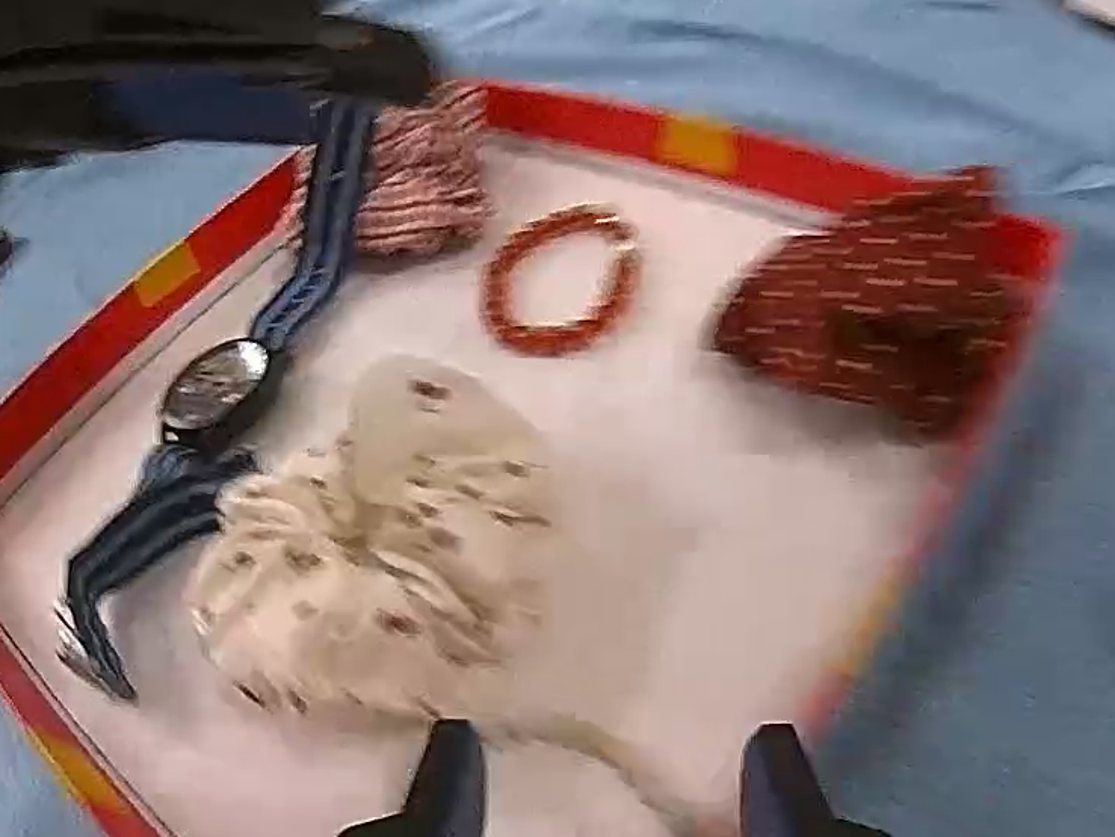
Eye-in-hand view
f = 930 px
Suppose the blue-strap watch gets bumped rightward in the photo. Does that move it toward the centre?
Yes
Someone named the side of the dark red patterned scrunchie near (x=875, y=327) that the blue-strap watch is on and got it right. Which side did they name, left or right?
Left
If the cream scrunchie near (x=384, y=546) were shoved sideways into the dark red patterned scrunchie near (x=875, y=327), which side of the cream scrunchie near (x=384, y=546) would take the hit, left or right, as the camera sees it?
Right
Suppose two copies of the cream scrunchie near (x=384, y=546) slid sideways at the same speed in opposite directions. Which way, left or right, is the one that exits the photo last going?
Right
